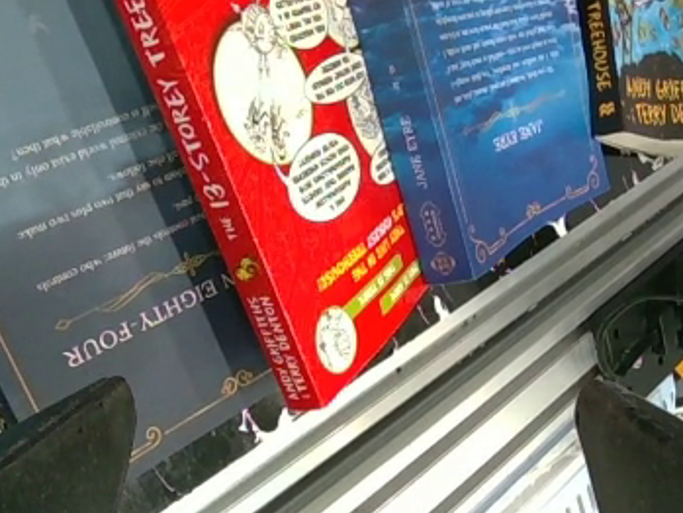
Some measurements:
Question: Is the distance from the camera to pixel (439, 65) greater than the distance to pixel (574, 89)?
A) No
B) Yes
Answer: A) No

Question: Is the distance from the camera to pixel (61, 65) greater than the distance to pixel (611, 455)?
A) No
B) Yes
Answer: B) Yes

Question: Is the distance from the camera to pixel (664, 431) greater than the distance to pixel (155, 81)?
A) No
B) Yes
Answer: A) No

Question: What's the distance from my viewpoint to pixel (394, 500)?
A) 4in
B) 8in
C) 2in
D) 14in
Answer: D) 14in

